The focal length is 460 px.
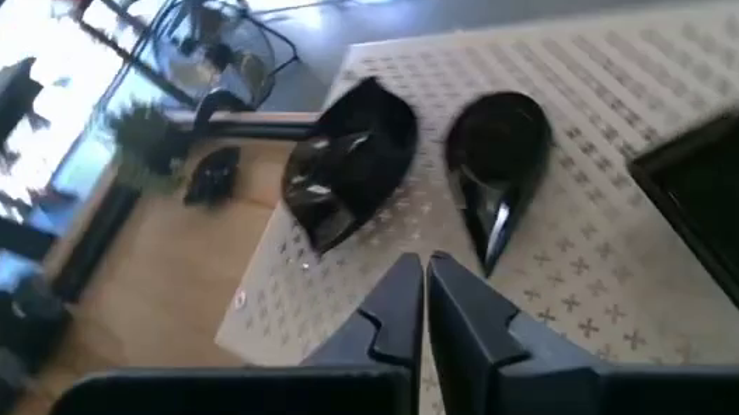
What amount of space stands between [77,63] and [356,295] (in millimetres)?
3298

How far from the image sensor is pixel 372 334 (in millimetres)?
66

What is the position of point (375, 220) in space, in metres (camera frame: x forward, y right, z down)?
(0.253, 0.003, 0.007)

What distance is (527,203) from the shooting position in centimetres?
19.6

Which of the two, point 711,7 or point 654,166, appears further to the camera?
point 711,7

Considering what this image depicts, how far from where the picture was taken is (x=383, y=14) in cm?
221.8

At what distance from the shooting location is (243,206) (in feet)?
1.938

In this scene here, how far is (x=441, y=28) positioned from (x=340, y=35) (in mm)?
627

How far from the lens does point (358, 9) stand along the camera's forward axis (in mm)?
2362

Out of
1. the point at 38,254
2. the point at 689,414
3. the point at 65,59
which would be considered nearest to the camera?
the point at 689,414

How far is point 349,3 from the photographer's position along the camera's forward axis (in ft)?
7.986

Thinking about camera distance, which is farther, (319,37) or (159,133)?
(319,37)

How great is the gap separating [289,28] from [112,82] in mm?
1274

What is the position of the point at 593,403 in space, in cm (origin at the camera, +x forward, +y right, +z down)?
(3.6, 1.8, 1.6)

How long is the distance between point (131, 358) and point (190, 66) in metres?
1.937

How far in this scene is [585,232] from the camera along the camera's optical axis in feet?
0.613

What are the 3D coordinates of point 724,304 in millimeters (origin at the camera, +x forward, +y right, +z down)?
(151, 121, 33)

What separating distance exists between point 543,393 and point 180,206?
69.3 centimetres

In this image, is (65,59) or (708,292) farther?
(65,59)

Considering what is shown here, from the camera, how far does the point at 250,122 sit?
2.110 feet

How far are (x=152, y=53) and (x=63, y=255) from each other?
2373mm

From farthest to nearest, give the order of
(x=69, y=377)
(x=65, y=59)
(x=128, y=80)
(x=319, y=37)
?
(x=128, y=80) → (x=65, y=59) → (x=319, y=37) → (x=69, y=377)

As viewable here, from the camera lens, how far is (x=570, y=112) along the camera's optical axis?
21.5 cm
